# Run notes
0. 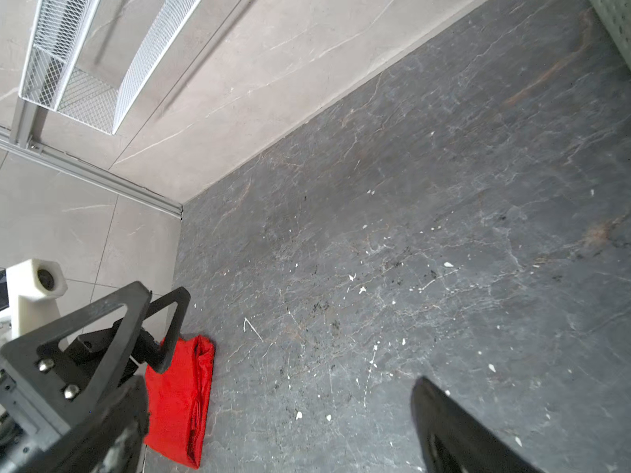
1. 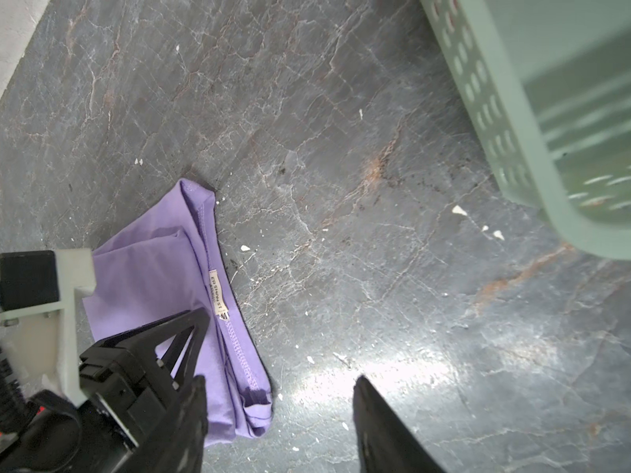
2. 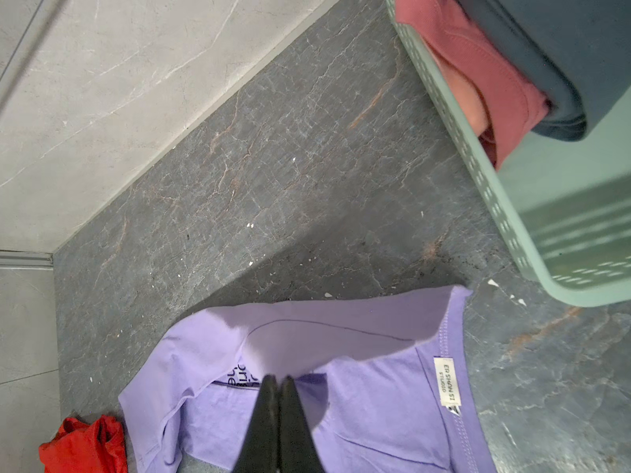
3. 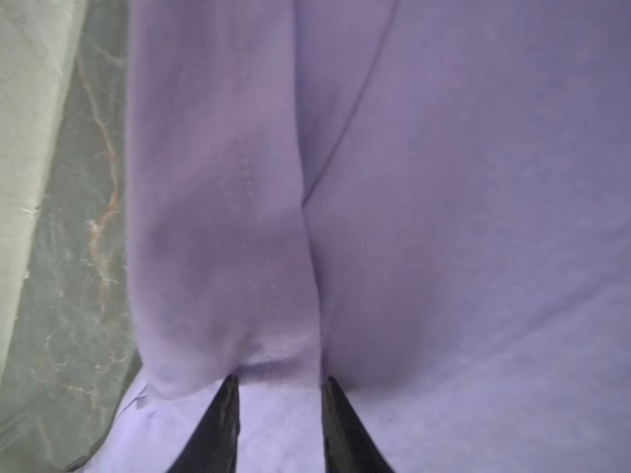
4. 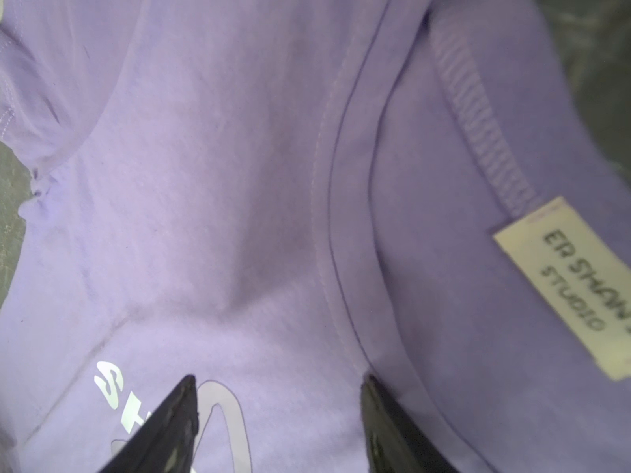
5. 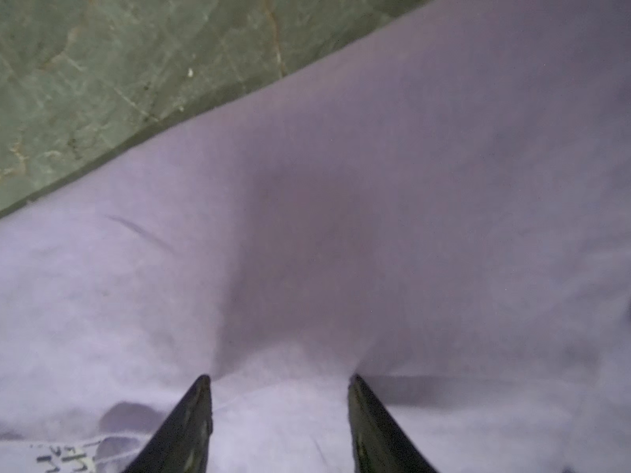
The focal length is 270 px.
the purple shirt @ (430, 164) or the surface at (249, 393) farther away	the surface at (249, 393)
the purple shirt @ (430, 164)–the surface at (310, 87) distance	0.04 metres
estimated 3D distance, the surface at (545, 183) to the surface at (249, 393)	0.12 metres
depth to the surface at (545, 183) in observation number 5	0.08 metres
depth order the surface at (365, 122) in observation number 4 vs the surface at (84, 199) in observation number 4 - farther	the surface at (84, 199) in observation number 4
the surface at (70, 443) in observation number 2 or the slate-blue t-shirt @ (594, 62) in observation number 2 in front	the slate-blue t-shirt @ (594, 62) in observation number 2
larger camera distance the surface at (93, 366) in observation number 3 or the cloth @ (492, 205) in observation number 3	the surface at (93, 366) in observation number 3
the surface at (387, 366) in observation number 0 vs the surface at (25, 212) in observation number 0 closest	the surface at (387, 366) in observation number 0
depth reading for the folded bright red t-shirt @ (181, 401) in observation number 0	0.52 metres
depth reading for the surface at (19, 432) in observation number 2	0.52 metres
